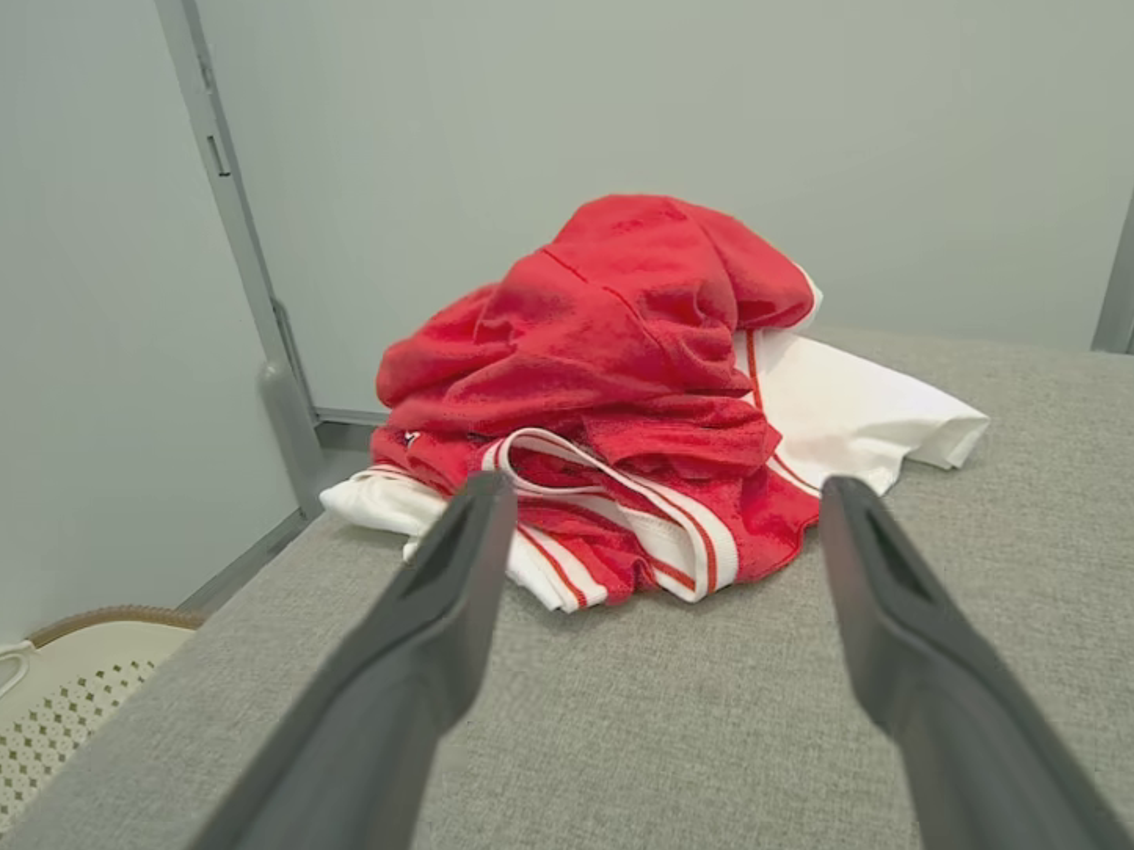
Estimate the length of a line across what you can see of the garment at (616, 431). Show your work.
True size ≈ 17.9 cm
Edges: (457, 302), (781, 564)
Size in the image = sqrt((781 - 457)^2 + (564 - 302)^2) = 417 px
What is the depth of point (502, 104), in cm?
79.0
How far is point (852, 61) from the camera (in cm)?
68.8
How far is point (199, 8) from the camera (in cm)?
81.7
